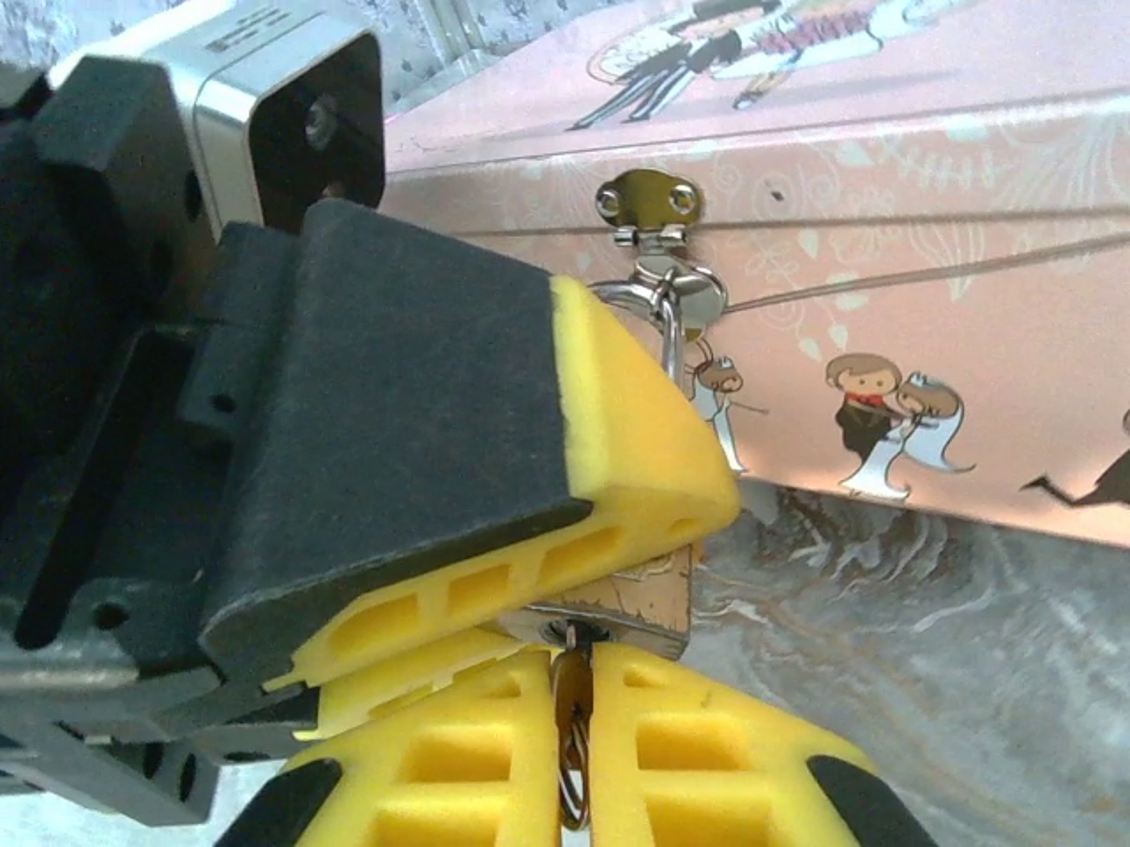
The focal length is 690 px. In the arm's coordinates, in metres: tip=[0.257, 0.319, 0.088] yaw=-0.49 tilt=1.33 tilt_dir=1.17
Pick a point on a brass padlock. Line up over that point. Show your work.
Brass padlock: at (636, 597)
Going straight down, the gripper lands at: (575, 685)
Gap right in the image ≈ 0.011 m
Gap up in the image ≈ 0.007 m
Image right, in the arm's axes = (cos(yaw), sin(yaw)) = (cos(-0.49), sin(-0.49)) = (0.882, -0.471)
Image up, in the arm's axes = (-sin(yaw), cos(yaw)) = (0.471, 0.882)
Move = gap right × image right + gap up × image up = 0.011 × (0.882, -0.471) + 0.007 × (0.471, 0.882) = (0.013, 0.001) m
Target = tip + move = (0.257, 0.319) + (0.013, 0.001) = (0.270, 0.320) m
Distance to move = √(0.013² + 0.001²) = 0.013 m
Lined up already (within 0.02 m)? 0.013 < 0.02, so yes
